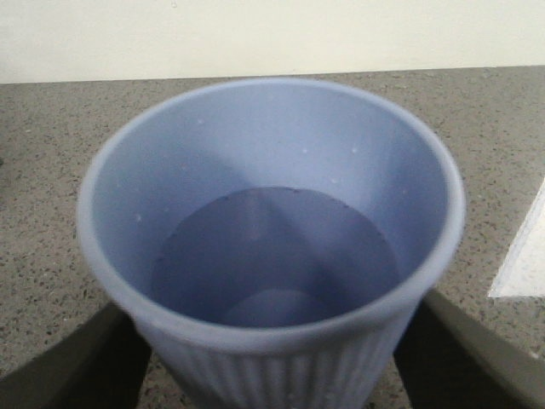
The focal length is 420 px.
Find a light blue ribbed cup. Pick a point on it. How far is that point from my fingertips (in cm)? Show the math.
Where the fingertips would meet: pixel (278, 308), depth ≈ 11.7 cm
Light blue ribbed cup: pixel (335, 140), depth ≈ 12.2 cm
Ahead = object depth − fingertip depth = 12.2 − 11.7 = 0.5 cm
Right of the fingertips ≈ 1.7 cm
Down from the fingertips ≈ -4.8 cm
Total distance = √(ahead² + right² + down²) = √(0.5² + 1.7² + (-4.8)²) = 5.1 cm
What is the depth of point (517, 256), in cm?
20.6
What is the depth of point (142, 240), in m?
0.111
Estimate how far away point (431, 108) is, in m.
0.315
